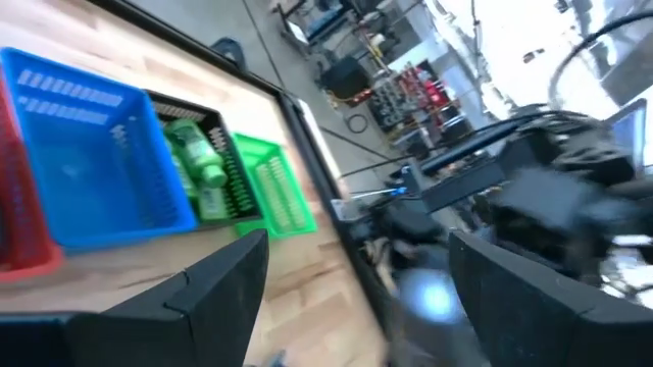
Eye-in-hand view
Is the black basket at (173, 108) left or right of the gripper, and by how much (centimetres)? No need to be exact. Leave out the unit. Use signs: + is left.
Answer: +19
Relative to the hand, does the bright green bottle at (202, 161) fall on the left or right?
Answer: left
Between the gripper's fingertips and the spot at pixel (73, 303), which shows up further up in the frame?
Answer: the gripper's fingertips
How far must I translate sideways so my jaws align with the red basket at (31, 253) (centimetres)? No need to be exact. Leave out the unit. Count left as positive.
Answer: +19
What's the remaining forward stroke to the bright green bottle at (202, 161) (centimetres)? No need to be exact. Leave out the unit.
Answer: 25
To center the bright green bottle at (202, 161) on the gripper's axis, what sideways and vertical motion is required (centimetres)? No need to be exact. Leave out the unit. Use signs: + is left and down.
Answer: (+15, +4)
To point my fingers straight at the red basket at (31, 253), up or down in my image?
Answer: down
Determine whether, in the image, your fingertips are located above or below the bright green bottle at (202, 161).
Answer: below
